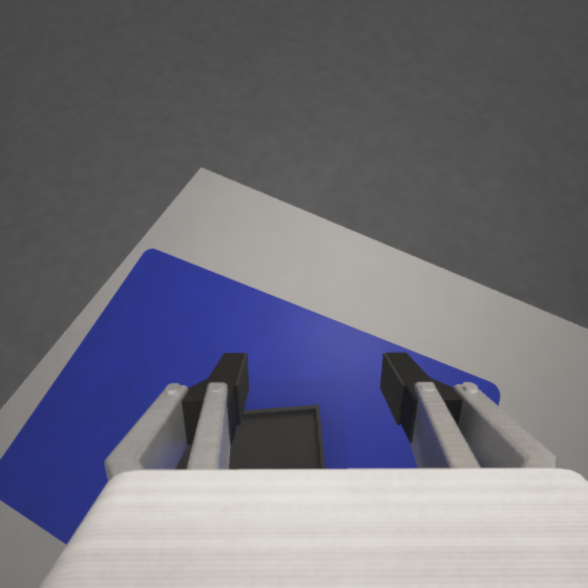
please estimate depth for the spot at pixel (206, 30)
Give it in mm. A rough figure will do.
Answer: That's 1896 mm.
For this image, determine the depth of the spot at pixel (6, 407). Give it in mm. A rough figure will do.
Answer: Looks like 412 mm.
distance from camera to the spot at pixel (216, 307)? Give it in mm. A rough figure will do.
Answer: The spot at pixel (216, 307) sits about 450 mm away.
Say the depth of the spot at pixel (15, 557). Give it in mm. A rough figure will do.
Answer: I'd say 348 mm.
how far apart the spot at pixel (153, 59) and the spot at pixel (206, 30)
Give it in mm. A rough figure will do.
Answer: It's about 384 mm.
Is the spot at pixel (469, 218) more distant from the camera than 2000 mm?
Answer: No
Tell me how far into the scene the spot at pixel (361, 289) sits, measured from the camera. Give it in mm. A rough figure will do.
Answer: 449 mm.
